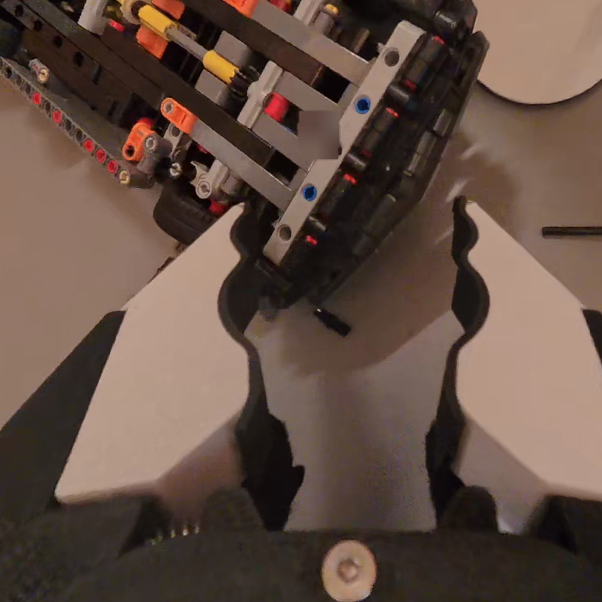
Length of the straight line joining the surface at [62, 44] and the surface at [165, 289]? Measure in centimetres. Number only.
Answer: 16.6
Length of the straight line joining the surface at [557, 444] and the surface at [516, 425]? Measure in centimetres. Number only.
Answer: 0.6
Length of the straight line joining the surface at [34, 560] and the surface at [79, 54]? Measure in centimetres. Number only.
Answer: 20.2
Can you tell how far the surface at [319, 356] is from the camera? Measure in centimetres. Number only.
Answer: 19.3
